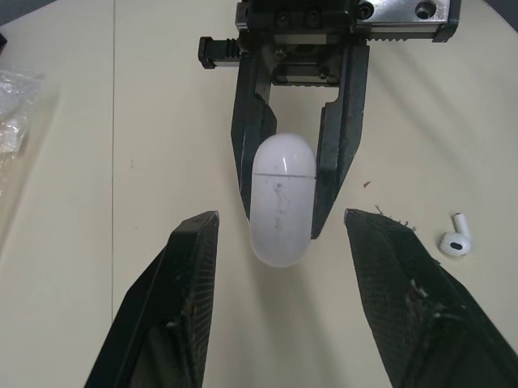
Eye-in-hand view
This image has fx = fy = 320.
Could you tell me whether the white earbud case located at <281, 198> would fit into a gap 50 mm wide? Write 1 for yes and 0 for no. 1
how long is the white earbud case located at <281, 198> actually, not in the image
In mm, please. about 43 mm
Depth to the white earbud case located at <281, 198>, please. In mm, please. about 94 mm
